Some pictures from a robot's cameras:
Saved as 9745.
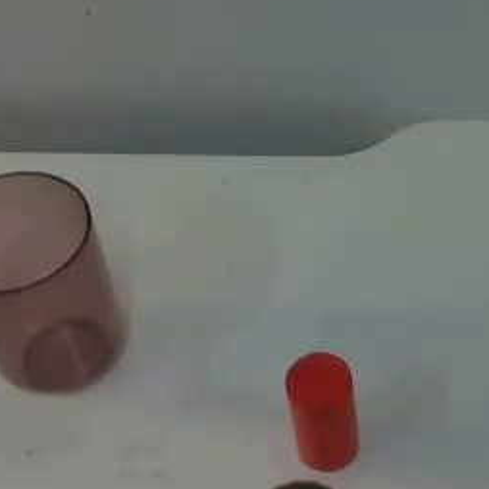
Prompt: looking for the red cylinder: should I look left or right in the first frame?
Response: right

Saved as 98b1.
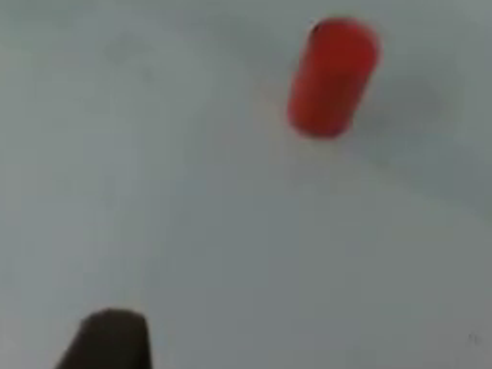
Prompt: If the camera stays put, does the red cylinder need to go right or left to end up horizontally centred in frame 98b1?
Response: left

